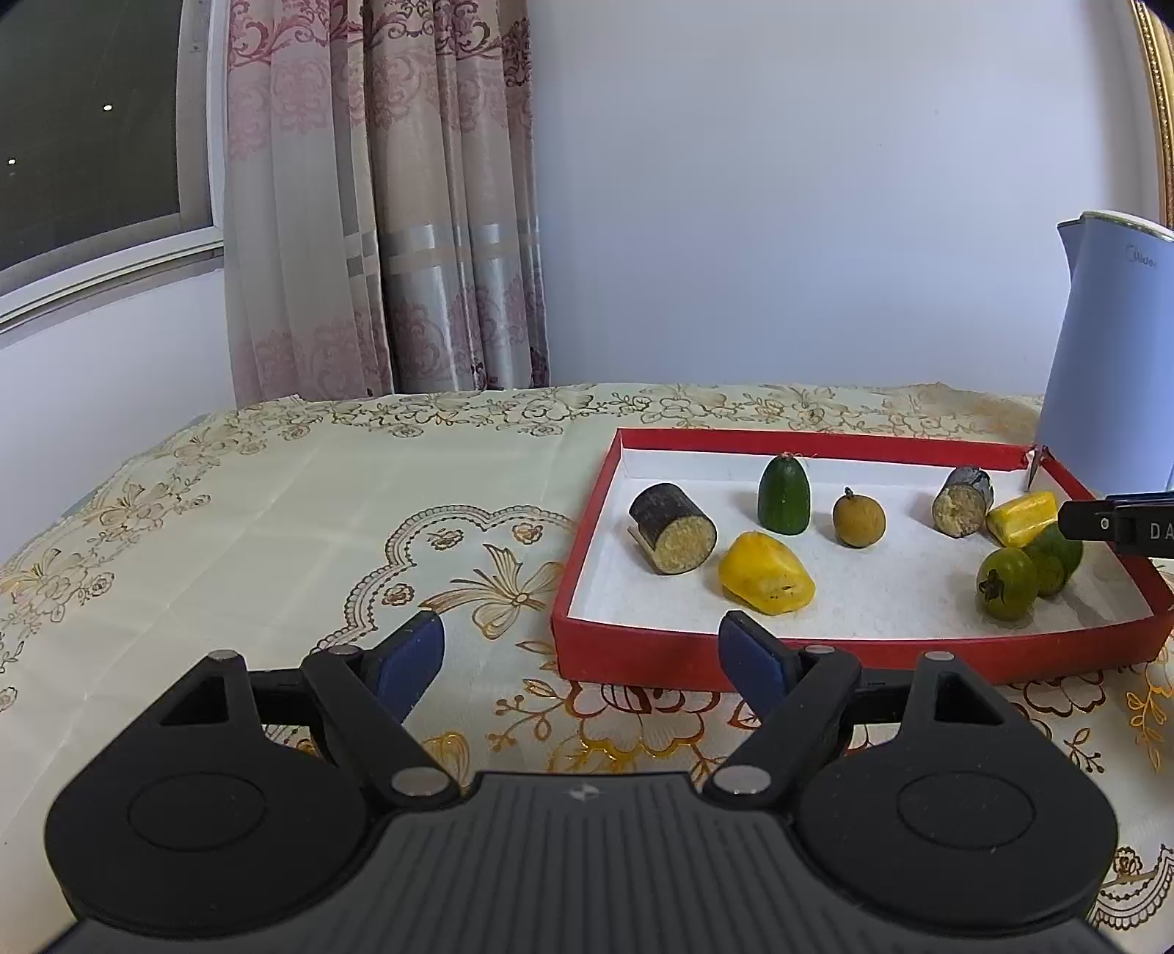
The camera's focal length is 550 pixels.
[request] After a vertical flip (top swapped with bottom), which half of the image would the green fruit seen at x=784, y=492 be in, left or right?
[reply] right
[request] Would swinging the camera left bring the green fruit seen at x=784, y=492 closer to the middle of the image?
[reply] no
